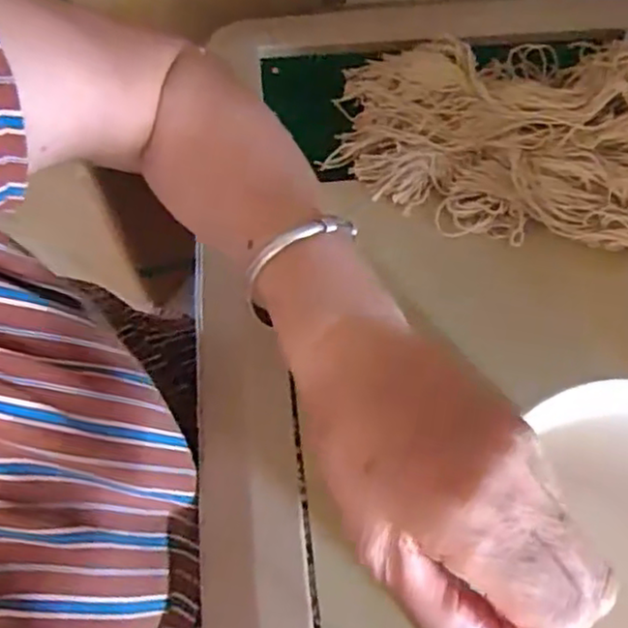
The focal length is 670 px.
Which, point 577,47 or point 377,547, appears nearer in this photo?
point 377,547

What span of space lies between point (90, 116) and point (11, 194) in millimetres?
49

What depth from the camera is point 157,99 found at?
0.331m

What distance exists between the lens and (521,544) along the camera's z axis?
214 millimetres

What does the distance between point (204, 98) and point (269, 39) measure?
268 mm

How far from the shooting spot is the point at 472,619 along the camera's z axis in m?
0.244

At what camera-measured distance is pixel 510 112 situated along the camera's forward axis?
1.567 feet

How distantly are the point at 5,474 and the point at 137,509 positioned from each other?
11.0 centimetres

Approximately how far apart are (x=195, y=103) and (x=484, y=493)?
23.1 centimetres

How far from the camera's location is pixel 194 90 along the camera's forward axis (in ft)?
1.103

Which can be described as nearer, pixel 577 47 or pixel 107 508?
pixel 107 508

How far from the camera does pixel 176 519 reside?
434 mm

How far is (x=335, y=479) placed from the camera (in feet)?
0.817

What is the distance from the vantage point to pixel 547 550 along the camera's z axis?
22.1 cm

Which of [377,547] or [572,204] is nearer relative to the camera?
[377,547]

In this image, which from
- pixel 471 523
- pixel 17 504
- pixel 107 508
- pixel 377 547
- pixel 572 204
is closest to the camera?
pixel 471 523

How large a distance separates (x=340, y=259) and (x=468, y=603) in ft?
0.468

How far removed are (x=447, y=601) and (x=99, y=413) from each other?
185 millimetres

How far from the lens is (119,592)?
1.202ft

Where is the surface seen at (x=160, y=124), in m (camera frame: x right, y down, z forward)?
(-0.076, -0.095, 0.335)

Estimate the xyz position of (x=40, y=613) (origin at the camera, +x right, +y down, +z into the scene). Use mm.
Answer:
(-121, 132, 326)

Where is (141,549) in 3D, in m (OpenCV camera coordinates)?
(-0.092, 0.126, 0.388)

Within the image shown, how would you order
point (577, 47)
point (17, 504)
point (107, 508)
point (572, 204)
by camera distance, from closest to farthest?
point (17, 504)
point (107, 508)
point (572, 204)
point (577, 47)
